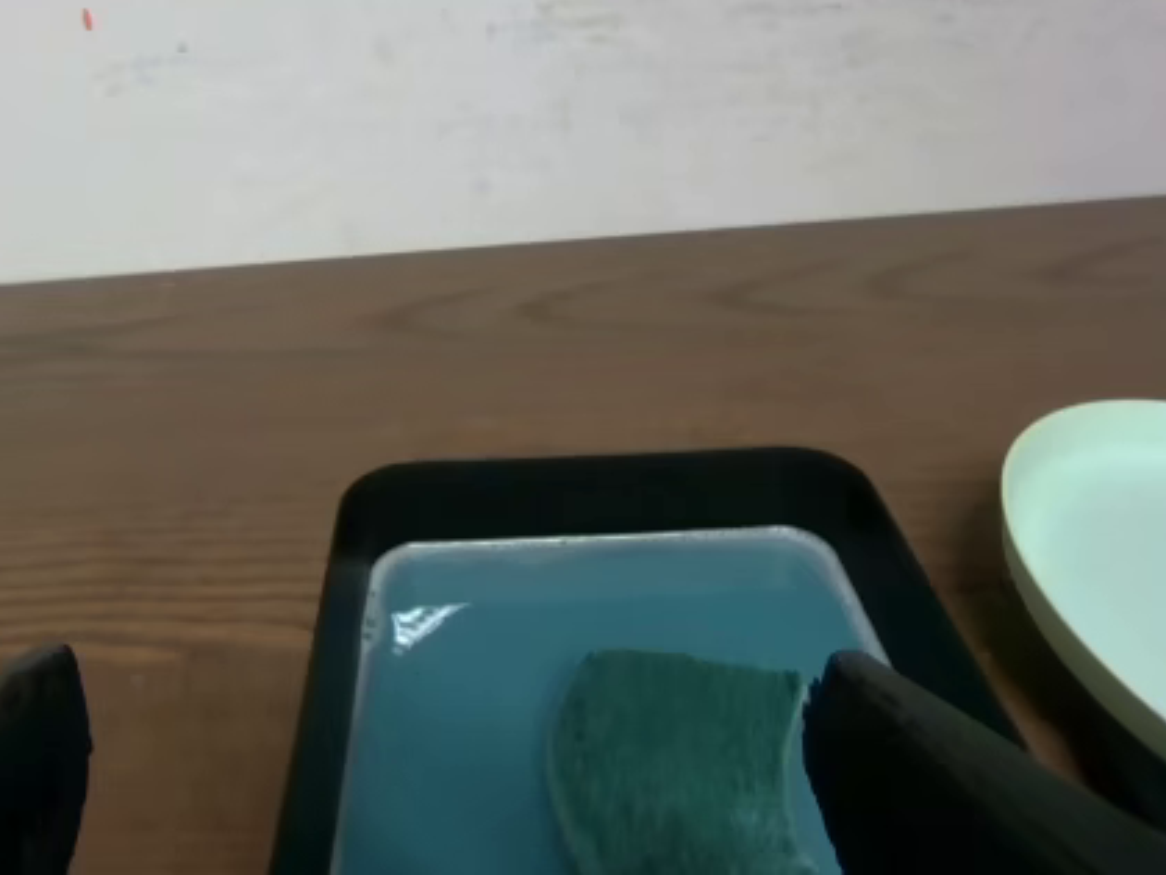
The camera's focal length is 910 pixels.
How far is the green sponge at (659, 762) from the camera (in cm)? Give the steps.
Real size ≈ 6.2 cm
Edges: (548, 762), (784, 762)
Apparent size = 784 − 548 = 236 px
Depth = focal length × real size / apparent size = 910 × 6.2 / 236 = 23.9 cm
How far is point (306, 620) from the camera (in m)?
0.33
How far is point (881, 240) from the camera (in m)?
0.58
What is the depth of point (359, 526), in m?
0.34
